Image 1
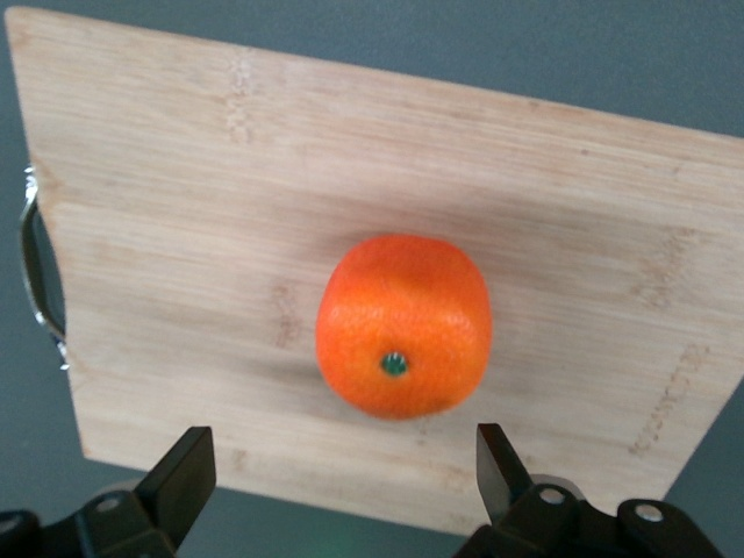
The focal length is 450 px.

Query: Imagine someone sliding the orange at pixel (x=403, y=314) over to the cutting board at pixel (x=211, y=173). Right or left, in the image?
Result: left
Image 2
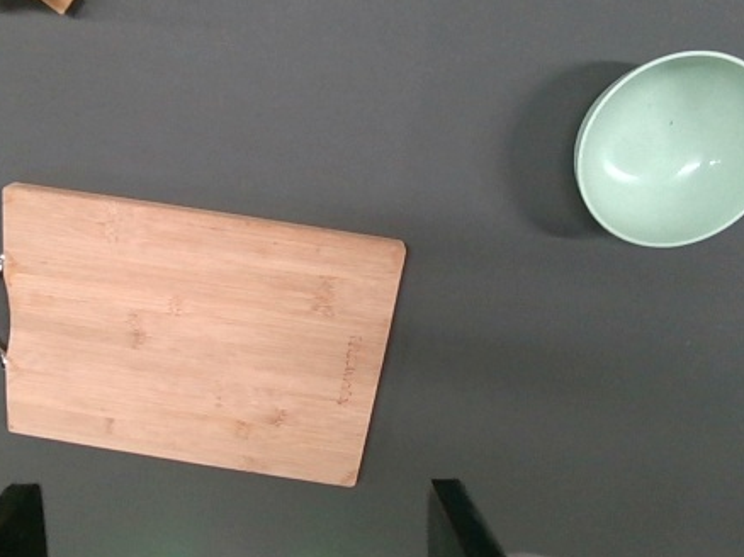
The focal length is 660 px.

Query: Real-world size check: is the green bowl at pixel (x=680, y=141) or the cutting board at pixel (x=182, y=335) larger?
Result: the cutting board
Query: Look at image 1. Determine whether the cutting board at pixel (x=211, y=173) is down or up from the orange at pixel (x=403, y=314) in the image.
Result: up
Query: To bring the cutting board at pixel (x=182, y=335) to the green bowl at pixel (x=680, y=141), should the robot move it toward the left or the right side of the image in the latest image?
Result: right
